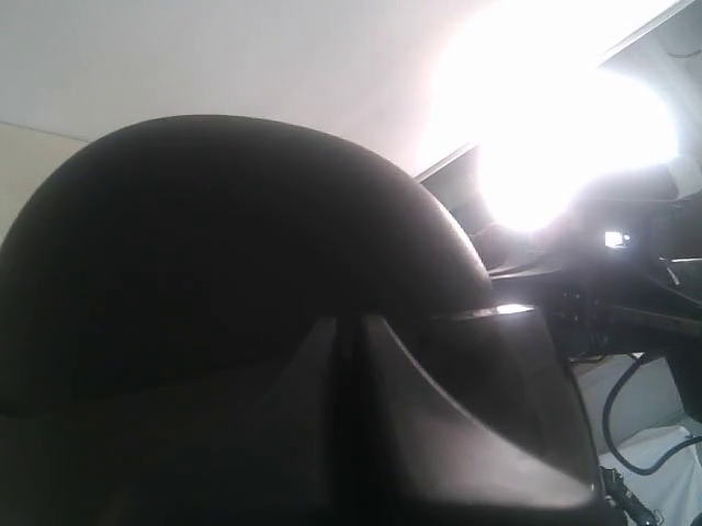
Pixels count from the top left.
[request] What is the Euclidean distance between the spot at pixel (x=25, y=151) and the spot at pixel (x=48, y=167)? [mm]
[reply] Around 30mm, point to point.
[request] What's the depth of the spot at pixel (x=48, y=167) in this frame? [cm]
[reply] The depth is 68.3cm.
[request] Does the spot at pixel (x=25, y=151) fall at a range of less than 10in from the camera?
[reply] no
